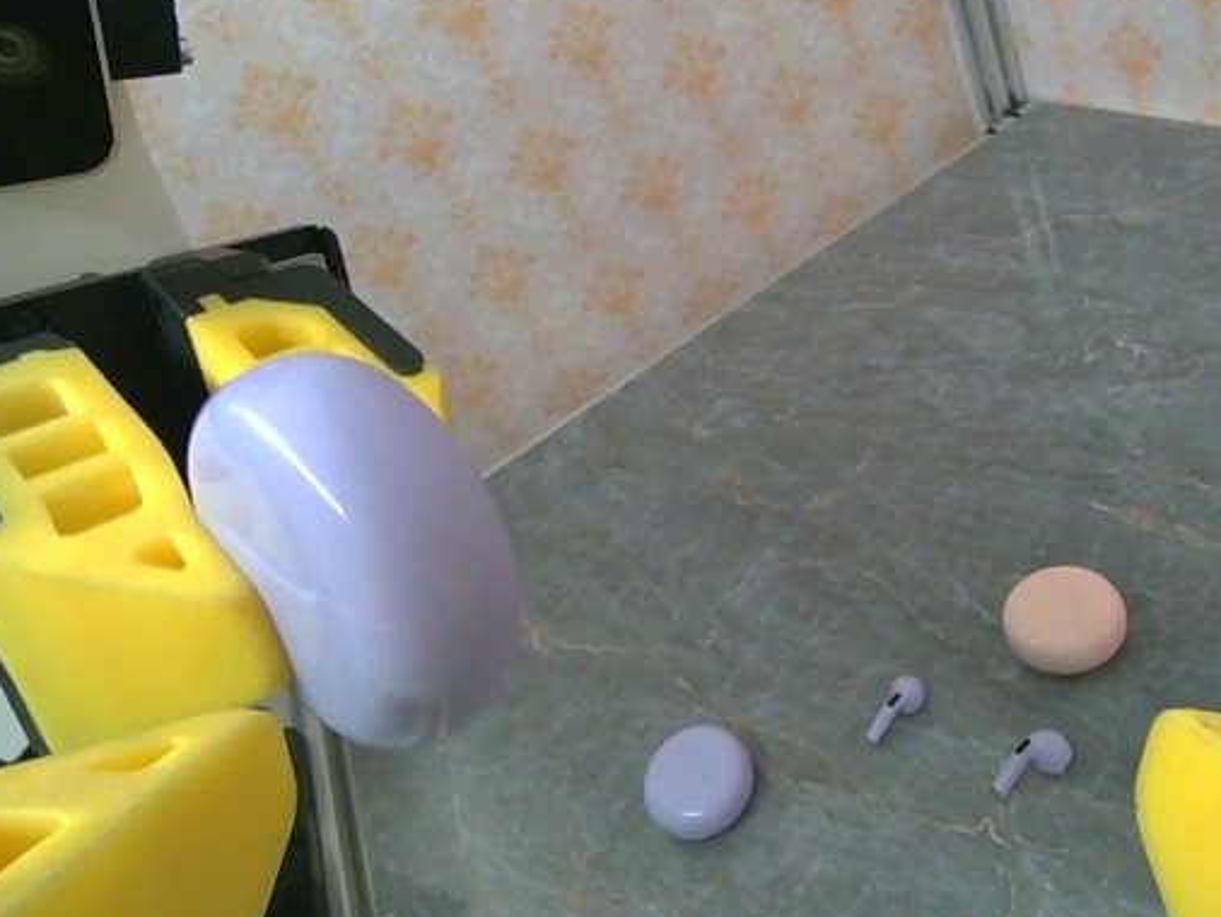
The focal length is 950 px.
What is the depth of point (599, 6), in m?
0.702
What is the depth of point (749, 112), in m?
0.787
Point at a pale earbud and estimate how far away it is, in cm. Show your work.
Pixel: (1048, 751)
Endpoints: (1002, 770), (1070, 745)
Apparent size = √((1070 - 1002)² + (770 - 745)²) = 72 px
Physical size ≈ 2.7 cm
Depth = focal length · physical size / apparent size = 950 · 2.7 / 72 = 35.6 cm
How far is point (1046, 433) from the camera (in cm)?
50.2
